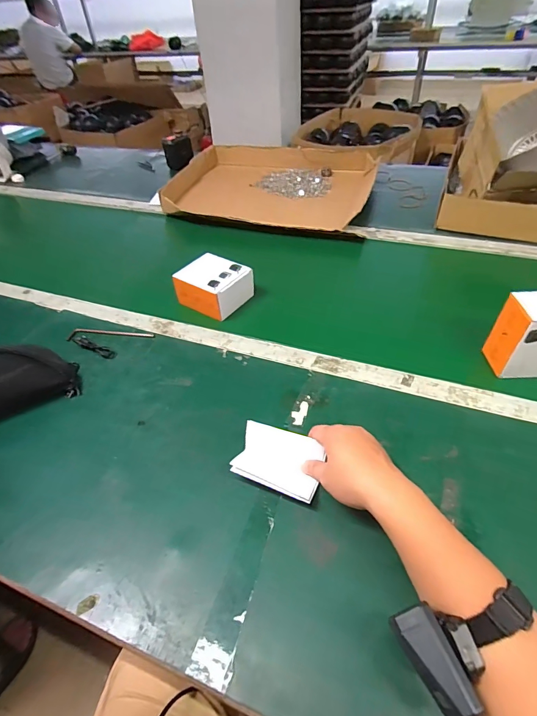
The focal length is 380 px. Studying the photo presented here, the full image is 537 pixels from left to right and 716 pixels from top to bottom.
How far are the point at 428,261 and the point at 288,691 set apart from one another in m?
0.86

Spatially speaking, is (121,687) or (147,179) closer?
(121,687)

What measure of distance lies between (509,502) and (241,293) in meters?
0.51

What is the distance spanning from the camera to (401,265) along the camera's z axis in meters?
0.93

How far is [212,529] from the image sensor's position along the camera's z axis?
0.44m

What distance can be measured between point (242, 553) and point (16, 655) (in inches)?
40.37

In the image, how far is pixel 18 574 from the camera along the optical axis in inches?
16.37

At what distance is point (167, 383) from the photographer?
598mm

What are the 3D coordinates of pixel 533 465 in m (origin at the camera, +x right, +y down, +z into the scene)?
(0.322, 0.131, 0.461)

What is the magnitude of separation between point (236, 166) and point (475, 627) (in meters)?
1.23

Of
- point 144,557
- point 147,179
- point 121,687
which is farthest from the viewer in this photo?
point 147,179

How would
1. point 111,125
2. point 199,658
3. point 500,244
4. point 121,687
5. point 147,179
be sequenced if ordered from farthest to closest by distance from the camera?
point 111,125
point 147,179
point 500,244
point 121,687
point 199,658

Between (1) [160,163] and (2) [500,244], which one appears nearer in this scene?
(2) [500,244]

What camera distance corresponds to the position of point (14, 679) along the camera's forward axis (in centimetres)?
98.0

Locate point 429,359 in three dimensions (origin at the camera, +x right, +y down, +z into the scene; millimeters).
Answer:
(435, 4, 1029)

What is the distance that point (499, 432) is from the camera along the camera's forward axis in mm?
497

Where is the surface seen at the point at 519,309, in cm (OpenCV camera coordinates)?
(33.9, -6.5, 51.3)

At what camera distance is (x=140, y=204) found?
1064 millimetres

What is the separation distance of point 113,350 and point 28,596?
361 mm

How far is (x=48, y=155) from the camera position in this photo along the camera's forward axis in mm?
1464

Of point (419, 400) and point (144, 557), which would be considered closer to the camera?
point (144, 557)

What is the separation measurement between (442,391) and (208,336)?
384mm

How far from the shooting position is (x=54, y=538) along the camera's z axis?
0.44 metres
